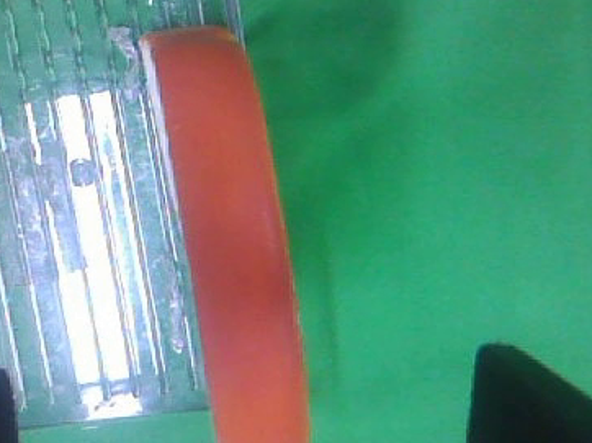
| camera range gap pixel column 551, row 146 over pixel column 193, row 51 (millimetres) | 123 |
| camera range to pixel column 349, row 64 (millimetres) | 281 |
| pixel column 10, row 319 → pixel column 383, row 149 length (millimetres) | 150 |
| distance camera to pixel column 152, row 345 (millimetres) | 299 |
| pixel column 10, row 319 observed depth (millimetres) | 298 |
